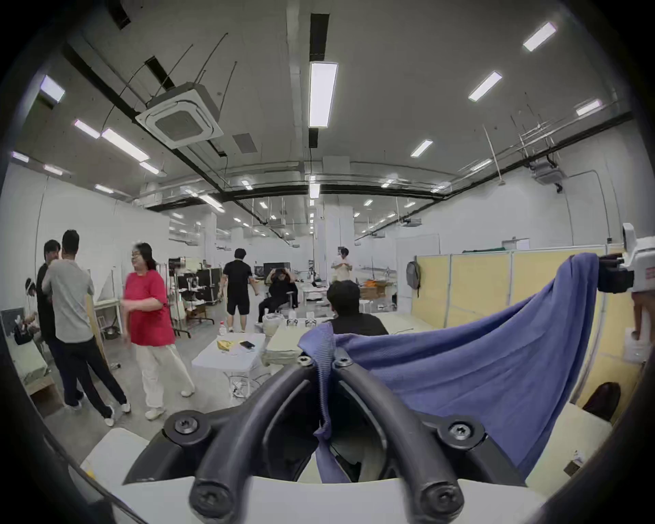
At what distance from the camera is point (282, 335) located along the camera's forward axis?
2.170 m

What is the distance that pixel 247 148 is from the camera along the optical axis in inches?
210.38

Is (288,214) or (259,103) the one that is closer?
(259,103)

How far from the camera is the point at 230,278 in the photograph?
10.288 feet

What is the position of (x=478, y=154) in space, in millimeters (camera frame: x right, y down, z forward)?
(5500, -3973, 4908)

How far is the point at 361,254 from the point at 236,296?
16.837 ft

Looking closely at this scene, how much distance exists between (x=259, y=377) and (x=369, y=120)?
20.590 ft

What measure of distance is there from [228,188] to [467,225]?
8693mm

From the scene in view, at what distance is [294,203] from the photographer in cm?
736.8

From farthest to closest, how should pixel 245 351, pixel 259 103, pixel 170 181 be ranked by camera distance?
pixel 170 181
pixel 259 103
pixel 245 351

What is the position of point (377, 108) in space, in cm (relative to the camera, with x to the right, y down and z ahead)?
(129.7, -404.7, 394.6)

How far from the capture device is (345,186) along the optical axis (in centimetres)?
598.5

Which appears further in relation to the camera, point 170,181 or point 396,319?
point 170,181

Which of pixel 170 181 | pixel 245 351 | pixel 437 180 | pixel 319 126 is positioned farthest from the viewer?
pixel 437 180

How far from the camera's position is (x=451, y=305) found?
215.6 centimetres

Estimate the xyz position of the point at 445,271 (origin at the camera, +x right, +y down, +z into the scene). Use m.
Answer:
(1.606, 0.114, 2.333)

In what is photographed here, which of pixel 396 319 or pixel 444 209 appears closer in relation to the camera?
pixel 396 319

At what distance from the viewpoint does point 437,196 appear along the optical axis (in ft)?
20.928

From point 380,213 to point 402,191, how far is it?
1.755m

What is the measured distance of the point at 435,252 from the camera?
9.869ft

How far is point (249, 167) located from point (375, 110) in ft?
15.561

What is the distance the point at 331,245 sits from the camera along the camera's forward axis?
651.8 cm

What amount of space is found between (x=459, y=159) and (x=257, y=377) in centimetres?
876.9
